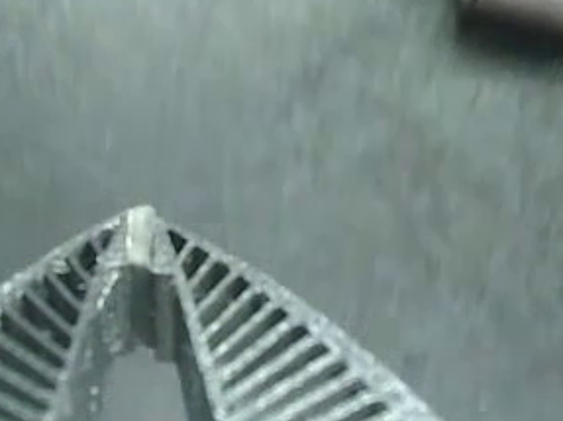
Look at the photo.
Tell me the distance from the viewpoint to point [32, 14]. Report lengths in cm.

16.5 centimetres

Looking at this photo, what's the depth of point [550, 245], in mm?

183 millimetres

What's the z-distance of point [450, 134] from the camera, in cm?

18.2 centimetres

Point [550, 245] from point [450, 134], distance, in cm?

2.9 centimetres

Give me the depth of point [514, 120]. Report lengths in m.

0.185 metres

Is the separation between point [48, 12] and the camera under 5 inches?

no

